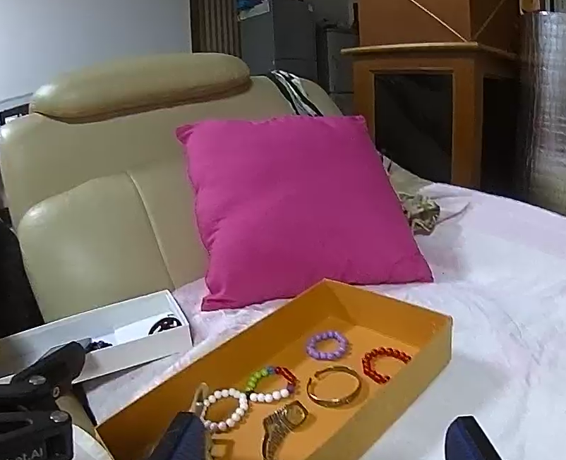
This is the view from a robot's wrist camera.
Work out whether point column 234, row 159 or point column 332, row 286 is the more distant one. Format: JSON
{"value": "point column 234, row 159"}
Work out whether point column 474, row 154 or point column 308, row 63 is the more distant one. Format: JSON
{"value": "point column 308, row 63"}
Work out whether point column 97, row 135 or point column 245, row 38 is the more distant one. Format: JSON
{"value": "point column 245, row 38"}
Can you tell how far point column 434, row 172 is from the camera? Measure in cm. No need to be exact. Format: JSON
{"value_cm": 117}
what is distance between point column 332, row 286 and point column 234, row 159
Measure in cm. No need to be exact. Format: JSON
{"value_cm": 29}
